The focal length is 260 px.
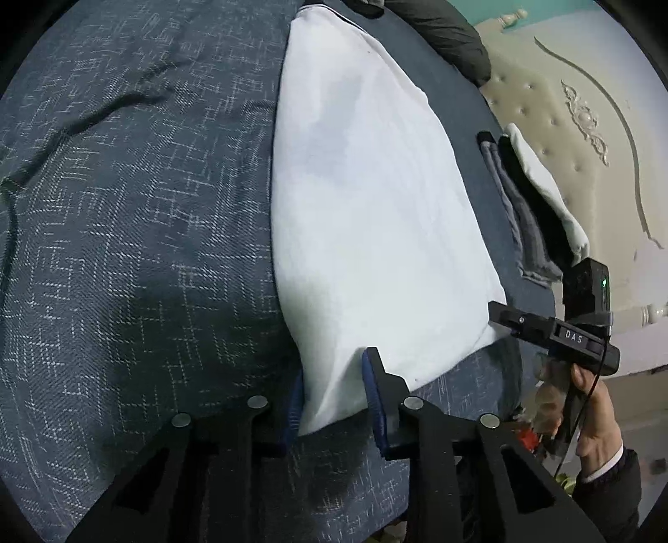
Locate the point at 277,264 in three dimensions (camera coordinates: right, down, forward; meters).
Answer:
(-0.026, -0.011, 0.122)

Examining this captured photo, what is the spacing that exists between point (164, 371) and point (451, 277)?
0.657 feet

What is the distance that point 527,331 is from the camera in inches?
7.14

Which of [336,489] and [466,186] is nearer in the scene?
[336,489]

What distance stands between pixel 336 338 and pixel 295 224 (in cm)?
5.9

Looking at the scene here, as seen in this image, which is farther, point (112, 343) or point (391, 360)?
point (391, 360)

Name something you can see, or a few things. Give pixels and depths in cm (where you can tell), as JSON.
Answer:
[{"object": "dark blue patterned bed cover", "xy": [125, 250], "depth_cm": 8.1}, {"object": "beige tufted headboard", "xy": [585, 125]}, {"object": "folded white garment", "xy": [375, 208], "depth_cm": 15.4}]

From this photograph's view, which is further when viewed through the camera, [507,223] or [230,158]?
[507,223]

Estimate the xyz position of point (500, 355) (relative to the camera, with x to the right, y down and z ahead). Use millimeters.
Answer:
(202, 80, 258)

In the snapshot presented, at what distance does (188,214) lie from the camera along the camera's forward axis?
103mm

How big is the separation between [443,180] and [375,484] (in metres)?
0.265

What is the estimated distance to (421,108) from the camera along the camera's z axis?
0.240 meters

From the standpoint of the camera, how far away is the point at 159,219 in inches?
3.67

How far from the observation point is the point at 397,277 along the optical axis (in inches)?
6.13

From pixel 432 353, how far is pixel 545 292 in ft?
1.996

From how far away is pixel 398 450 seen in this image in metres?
0.063

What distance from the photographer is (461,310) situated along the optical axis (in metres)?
0.191

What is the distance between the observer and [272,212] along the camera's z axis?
127 mm
